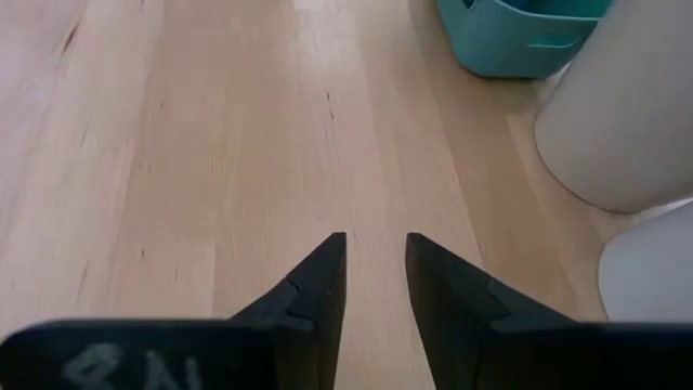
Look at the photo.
Question: Looking at this photo, what's the depth of the point at column 557, row 247?
Answer: Roughly 20.6 cm from the viewpoint.

Question: What's the camera's distance to the point at column 439, row 348?
Answer: 8.0 cm, roughly.

Question: How much is the distance from the point at column 454, row 39 to the point at column 649, row 108?
Answer: Close to 13.5 cm.

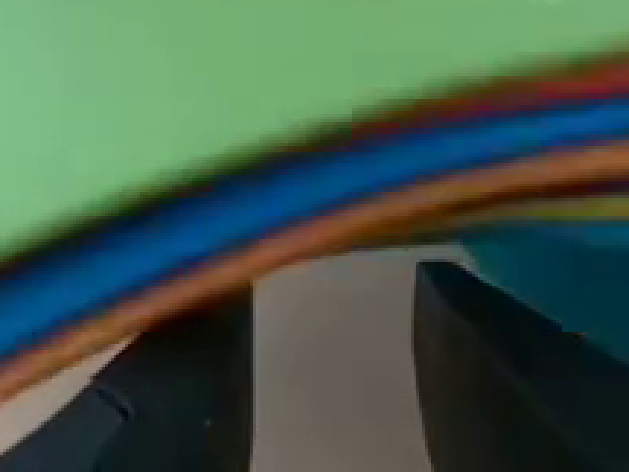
Question: Looking at this photo, what's the depth of the point at column 601, row 39?
Answer: Roughly 7.4 cm from the viewpoint.

Question: What's the camera's distance to the point at column 74, row 4?
Answer: 8.0 cm, roughly.

Question: How much is the distance from the point at column 601, row 39 to the point at column 295, row 132?
Answer: Close to 2.5 cm.

